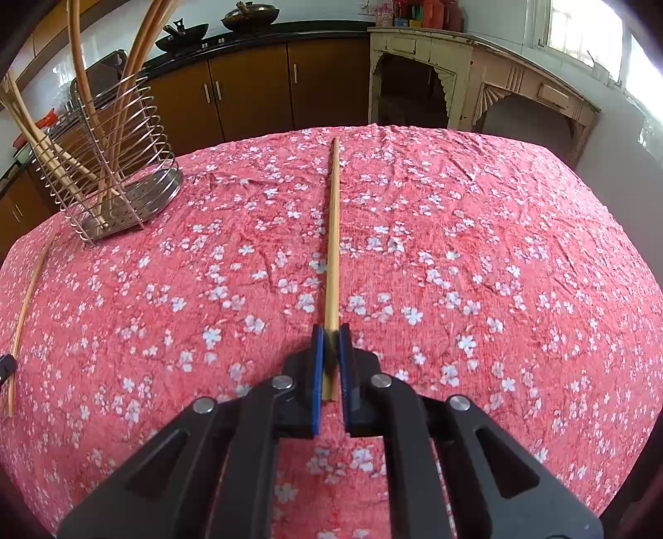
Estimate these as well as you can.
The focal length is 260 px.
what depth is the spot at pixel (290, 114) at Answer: About 44.1 in
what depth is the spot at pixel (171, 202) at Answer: About 8.0 in
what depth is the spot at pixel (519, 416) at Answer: About 3.7 in
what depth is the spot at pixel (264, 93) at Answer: About 38.9 in
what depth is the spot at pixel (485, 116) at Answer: About 45.5 in
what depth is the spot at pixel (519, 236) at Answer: About 7.0 in
